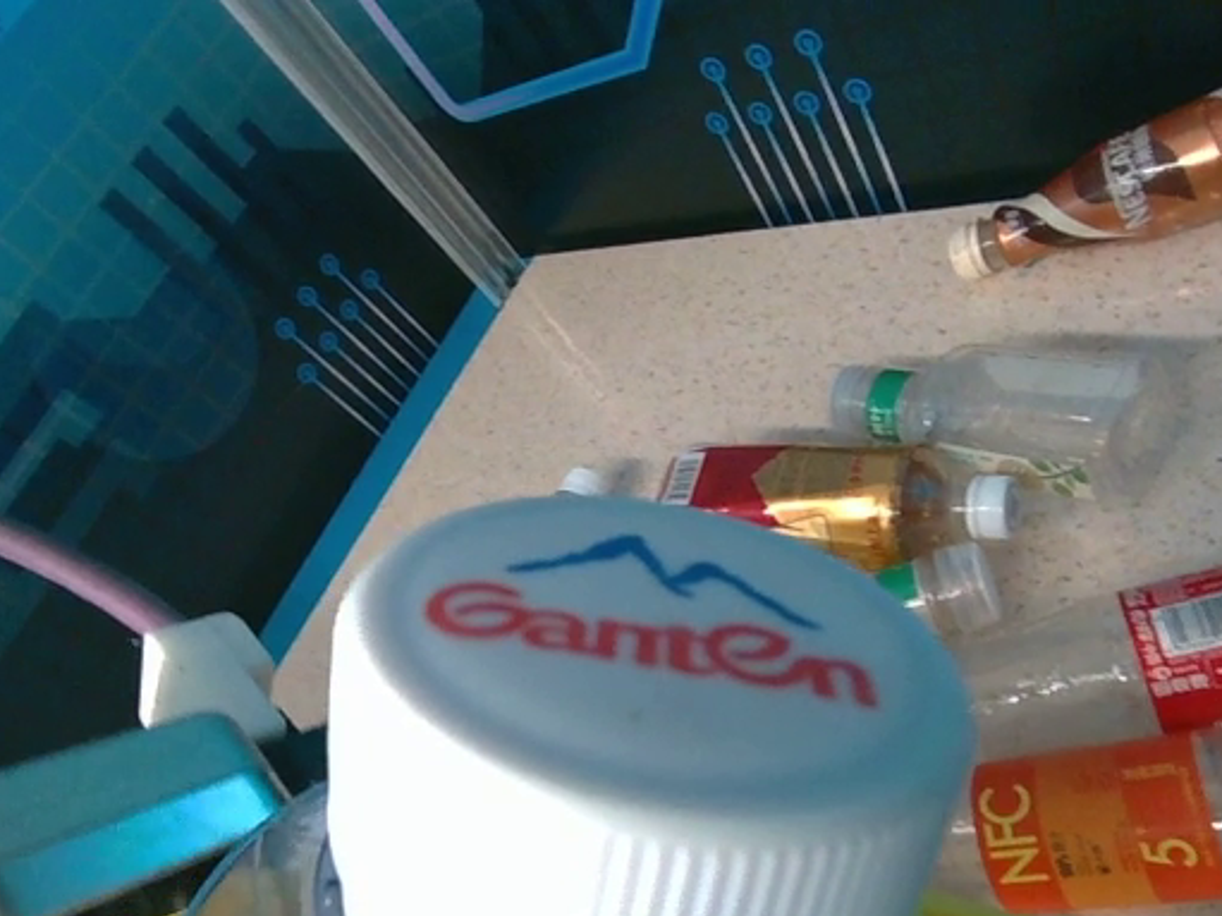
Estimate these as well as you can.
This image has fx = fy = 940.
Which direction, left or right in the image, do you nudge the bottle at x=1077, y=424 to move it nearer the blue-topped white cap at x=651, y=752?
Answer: left
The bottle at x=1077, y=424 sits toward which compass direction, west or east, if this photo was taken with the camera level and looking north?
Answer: east
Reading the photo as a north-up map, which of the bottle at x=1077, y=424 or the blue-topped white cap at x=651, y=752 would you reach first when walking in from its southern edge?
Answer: the blue-topped white cap
